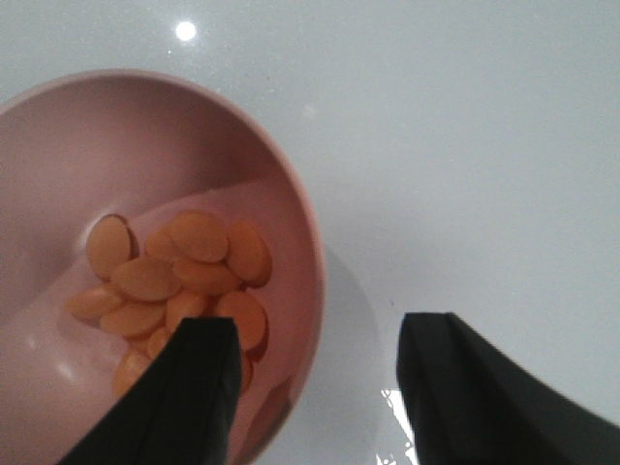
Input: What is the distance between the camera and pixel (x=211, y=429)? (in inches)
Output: 3.1
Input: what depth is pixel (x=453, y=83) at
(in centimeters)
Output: 21.3
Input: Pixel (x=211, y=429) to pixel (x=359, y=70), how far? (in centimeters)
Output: 17.5
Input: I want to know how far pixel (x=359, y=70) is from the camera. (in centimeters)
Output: 21.6
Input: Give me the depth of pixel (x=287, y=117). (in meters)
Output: 0.214
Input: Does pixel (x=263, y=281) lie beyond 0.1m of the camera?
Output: yes
